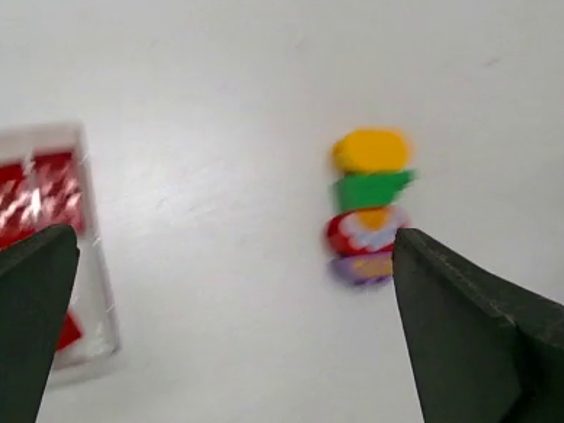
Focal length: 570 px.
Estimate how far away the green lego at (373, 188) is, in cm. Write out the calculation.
True size ≈ 6.0 cm
Edge pixels: (337, 194), (406, 184)
Apparent size = √((406 - 337)² + (194 - 184)²) = 70 px
Distance from the camera = focal length × true size / apparent size = 570 × 6.0 / 70 = 48.9 cm
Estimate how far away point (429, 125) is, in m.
0.55
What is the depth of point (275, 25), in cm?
52.9
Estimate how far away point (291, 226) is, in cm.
48.8
